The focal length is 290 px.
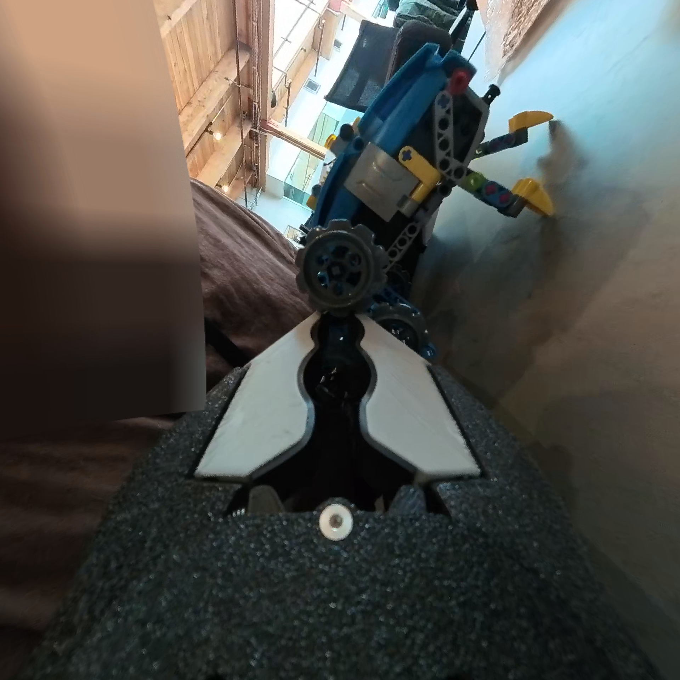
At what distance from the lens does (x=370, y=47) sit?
108.5 cm

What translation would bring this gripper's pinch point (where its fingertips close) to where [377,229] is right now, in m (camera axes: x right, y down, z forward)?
(0.022, -0.047, 0.009)

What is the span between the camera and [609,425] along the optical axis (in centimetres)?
8.5

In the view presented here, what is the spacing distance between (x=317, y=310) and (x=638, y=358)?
0.109 m

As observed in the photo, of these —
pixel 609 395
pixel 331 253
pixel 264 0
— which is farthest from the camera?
pixel 264 0

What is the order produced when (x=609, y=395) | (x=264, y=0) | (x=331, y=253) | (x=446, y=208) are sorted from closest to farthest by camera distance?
(x=609, y=395), (x=331, y=253), (x=446, y=208), (x=264, y=0)

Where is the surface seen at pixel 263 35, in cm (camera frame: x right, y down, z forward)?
(-116.2, -461.9, 432.4)

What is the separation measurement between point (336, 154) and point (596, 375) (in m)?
0.158

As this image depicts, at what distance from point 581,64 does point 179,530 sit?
0.950 ft

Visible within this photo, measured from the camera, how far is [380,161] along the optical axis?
143 millimetres

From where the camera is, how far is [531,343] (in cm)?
12.3

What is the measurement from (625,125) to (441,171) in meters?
0.075

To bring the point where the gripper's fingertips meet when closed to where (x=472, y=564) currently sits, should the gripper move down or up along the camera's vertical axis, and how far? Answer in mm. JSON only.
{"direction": "down", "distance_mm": 51}

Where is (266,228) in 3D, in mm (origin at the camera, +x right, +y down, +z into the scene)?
(-104, -159, 407)

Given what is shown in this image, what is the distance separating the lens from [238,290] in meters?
0.303

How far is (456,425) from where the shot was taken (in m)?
0.075

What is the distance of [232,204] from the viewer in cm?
38.1

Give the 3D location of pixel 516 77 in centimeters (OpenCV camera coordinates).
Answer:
(15.7, -23.3, 25.4)

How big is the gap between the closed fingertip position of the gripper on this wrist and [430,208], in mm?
74

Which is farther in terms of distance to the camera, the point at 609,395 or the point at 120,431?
the point at 120,431

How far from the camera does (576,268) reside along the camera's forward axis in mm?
117

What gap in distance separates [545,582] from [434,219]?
234 mm

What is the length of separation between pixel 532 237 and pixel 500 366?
7.3 cm

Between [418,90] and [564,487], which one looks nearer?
[564,487]

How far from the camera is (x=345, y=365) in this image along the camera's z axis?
0.125 meters

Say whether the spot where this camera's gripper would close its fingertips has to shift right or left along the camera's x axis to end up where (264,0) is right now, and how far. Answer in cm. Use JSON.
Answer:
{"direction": "left", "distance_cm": 104.2}
